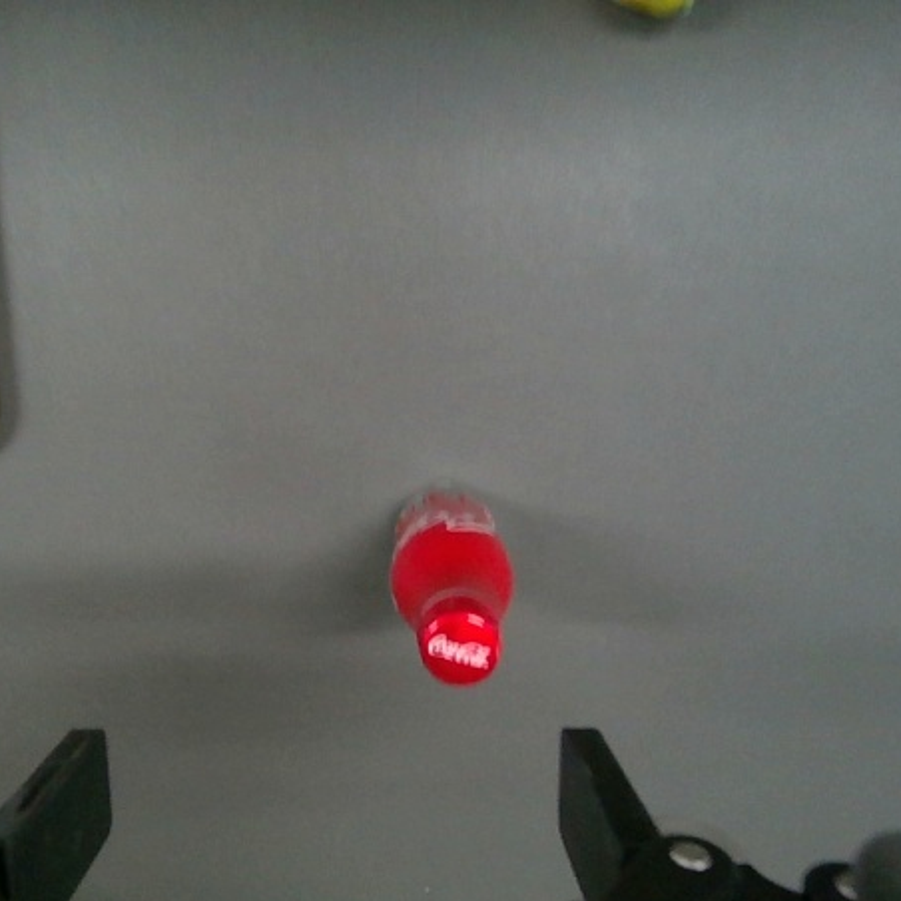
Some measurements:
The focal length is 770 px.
Would the hand remain short of the bottle at pixel 451,567 following a 6.8in forward move along its axis?

no

aim check on the bottle at pixel 451,567, tolerance 0.9in

no

